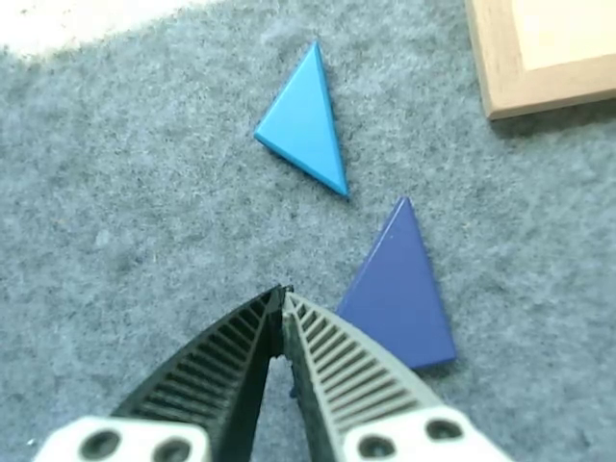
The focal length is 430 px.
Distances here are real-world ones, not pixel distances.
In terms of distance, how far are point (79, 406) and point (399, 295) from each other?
0.374 feet

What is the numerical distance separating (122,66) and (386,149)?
0.315ft

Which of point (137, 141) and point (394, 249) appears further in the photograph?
point (137, 141)

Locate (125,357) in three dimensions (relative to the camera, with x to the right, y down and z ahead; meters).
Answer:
(-0.060, 0.043, 0.145)

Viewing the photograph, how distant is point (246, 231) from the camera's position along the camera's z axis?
139 mm

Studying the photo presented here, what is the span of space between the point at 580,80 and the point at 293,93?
0.259 feet

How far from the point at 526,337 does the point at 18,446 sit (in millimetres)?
171

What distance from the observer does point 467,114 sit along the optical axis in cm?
12.8

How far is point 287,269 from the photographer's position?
0.446 feet

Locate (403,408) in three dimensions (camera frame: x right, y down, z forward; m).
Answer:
(0.018, 0.033, 0.080)

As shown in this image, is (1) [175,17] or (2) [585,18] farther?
(1) [175,17]

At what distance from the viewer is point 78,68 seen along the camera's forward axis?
15.5cm

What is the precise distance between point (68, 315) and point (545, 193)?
0.512 feet

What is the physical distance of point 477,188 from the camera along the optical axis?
0.126m

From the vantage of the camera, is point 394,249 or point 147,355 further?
point 147,355

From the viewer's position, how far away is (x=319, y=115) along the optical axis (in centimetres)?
12.7

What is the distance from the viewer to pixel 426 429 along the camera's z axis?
0.239 feet

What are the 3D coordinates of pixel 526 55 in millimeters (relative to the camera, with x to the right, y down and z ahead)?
(61, -48, 121)

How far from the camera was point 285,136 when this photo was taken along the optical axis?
129 mm

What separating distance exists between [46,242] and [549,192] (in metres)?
0.163

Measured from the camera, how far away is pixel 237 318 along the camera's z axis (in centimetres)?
10.8
